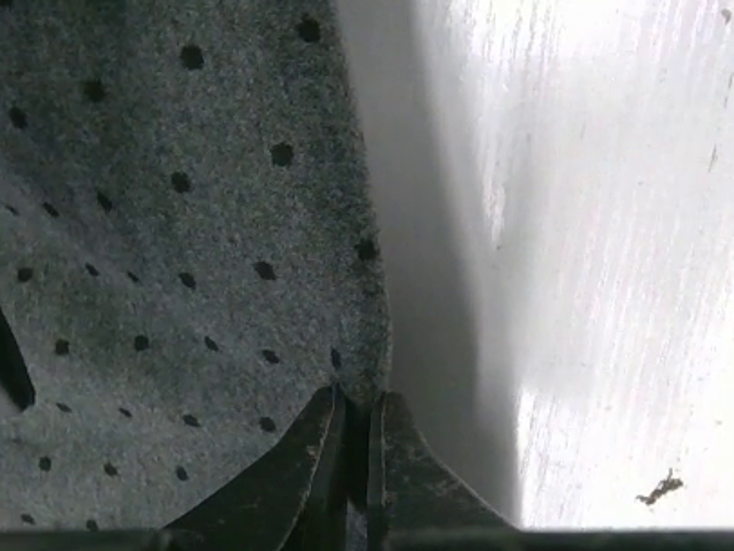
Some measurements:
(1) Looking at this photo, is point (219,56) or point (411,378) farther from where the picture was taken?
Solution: Point (411,378).
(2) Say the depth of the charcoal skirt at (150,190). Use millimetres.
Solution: Around 174 mm.
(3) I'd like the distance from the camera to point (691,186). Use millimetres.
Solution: Around 161 mm.
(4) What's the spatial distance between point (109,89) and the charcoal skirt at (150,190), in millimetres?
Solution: Around 25 mm.
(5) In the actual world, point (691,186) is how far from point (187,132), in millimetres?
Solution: Around 117 mm.
